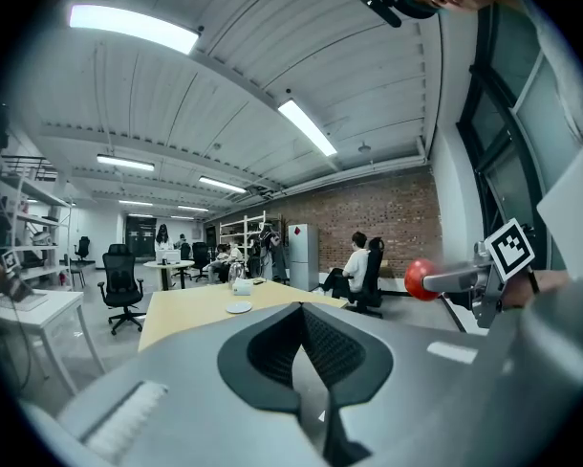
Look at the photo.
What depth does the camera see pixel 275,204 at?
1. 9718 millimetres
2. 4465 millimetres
2

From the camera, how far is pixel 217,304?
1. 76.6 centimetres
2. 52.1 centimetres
1

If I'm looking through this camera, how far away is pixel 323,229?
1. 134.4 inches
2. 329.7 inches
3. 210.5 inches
1

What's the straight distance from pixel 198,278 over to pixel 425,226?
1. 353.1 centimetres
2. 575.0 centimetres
2

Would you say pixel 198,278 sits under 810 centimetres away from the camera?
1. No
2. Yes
2

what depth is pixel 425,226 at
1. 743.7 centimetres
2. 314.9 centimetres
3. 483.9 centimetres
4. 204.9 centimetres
4

